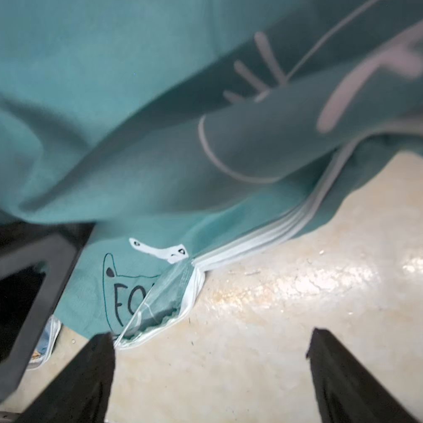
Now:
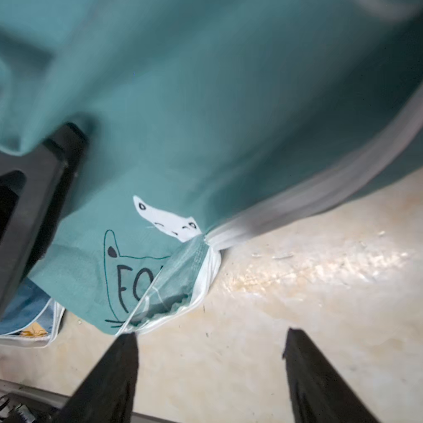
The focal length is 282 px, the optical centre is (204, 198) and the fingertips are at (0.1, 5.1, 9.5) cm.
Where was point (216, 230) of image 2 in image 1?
[202, 256]
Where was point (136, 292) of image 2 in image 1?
[130, 307]
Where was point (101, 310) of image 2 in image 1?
[98, 324]
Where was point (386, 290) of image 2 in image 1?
[328, 295]
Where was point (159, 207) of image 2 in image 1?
[150, 245]
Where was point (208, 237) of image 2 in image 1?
[195, 261]
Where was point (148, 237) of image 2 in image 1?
[142, 259]
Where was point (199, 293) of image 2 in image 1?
[186, 306]
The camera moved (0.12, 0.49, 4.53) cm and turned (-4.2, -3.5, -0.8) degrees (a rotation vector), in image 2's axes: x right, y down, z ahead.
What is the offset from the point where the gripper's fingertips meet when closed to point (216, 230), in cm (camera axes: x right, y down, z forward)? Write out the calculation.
In image 1: (202, 256)
Lens distortion: small
With the camera's turn undone = (202, 256) rotated by (4.2, 3.5, 0.8) degrees = (219, 235)
Parallax in y = 235 - 230 = 5 px, too small to triangulate
Estimated depth ~ 15.9 cm
Right of the camera ~ 0.7 cm
Down from the camera ~ 1.6 cm
From the fingertips = (right, down, depth) - fingertips = (0.7, 1.6, 15.9) - (0.1, 5.1, 9.5) = (0.6, -3.5, 6.4) cm
Between the fingers? no
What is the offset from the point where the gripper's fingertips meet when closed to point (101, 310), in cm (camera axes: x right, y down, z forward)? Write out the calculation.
In image 1: (98, 324)
Lens distortion: small
With the camera's turn undone = (98, 324) rotated by (4.2, 3.5, 0.8) degrees = (118, 296)
Parallax in x = 118 - 101 = 17 px
Pixels from centre = 118 - 204 = -86 px
Depth = (focal length * move right - pixels from centre * move ahead) / parallax = (282 * 0.12 - (-86) * 4.53) / 17 = (33.84 - (-389.58)) / 17 = 423.42 / 17 = 24.9 cm
Right of the camera ~ -9.2 cm
Down from the camera ~ 9.2 cm
From the fingertips = (right, down, depth) - fingertips = (-9.2, 9.2, 24.9) - (0.1, 5.1, 9.5) = (-9.3, 4.1, 15.4) cm
Between the fingers? no
